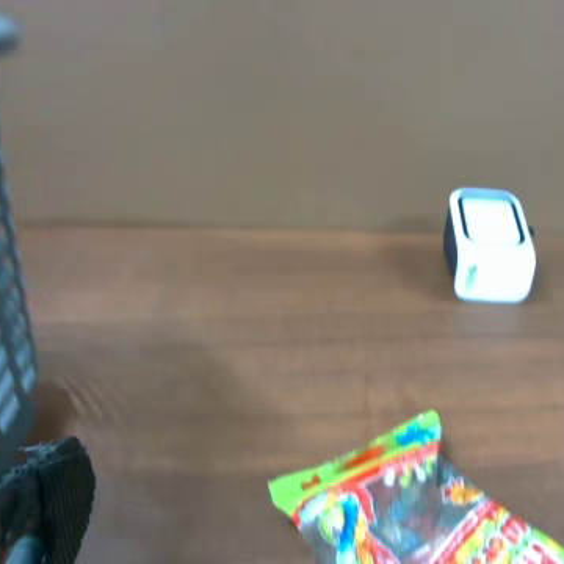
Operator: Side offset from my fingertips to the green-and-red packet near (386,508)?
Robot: 22 mm to the right
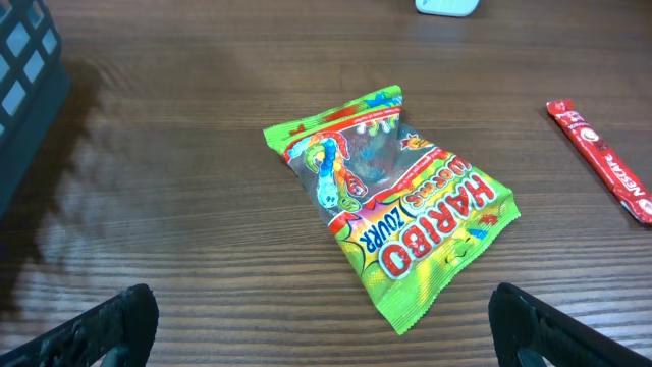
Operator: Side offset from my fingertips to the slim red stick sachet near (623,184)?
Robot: 277 mm to the right
